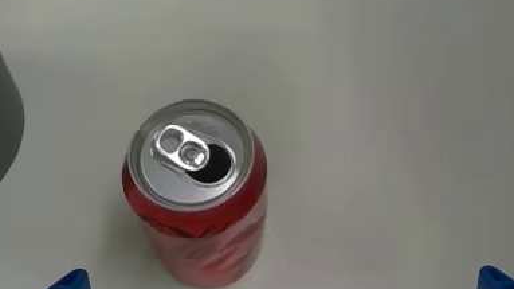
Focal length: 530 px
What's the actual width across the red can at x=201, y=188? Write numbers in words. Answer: six centimetres
